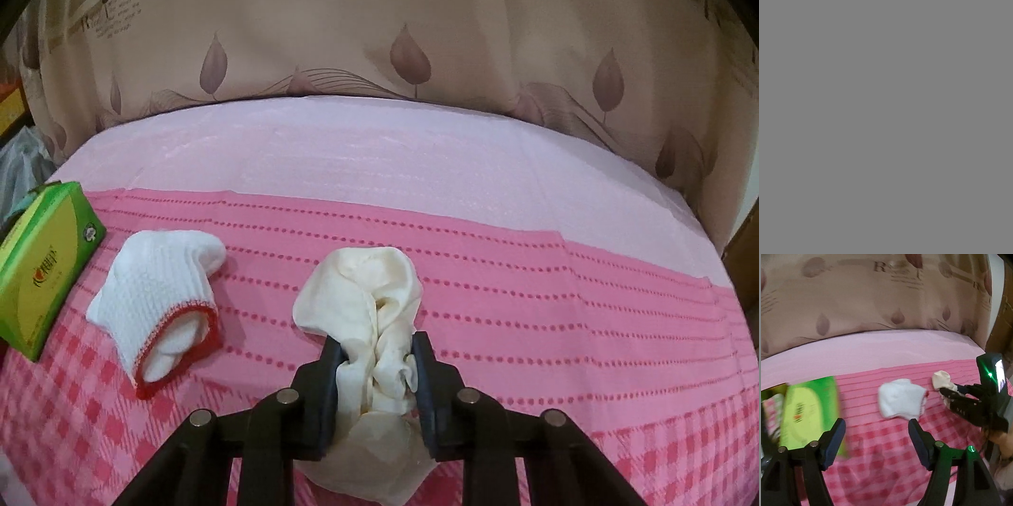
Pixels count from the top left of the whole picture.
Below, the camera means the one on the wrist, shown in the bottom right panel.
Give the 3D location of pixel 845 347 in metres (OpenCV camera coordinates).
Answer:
(-0.134, -0.107, 0.360)

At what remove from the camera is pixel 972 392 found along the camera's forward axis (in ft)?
0.722

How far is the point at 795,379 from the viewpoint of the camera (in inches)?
10.11

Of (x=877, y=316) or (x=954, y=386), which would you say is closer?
(x=954, y=386)

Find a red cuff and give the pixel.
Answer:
(927, 394)

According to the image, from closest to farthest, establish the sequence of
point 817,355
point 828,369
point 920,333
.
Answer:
point 828,369 → point 817,355 → point 920,333

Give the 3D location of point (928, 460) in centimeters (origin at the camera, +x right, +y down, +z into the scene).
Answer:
(2.9, 5.2, 6.2)

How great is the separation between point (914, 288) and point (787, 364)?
0.514m

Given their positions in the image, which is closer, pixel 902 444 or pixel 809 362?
pixel 902 444

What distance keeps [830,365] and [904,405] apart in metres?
0.221

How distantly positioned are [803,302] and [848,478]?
1.651 feet

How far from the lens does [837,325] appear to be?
383 mm

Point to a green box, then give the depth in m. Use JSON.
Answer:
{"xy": [808, 409], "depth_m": 0.139}

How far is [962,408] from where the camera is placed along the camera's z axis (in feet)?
0.555

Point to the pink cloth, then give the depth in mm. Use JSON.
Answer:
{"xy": [878, 457], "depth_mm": 161}

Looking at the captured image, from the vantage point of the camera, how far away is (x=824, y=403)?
0.493 feet

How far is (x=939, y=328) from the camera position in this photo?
50.4cm

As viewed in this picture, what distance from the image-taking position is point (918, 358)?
0.342m

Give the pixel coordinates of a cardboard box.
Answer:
(1010,312)

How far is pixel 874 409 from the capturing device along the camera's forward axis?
0.224m
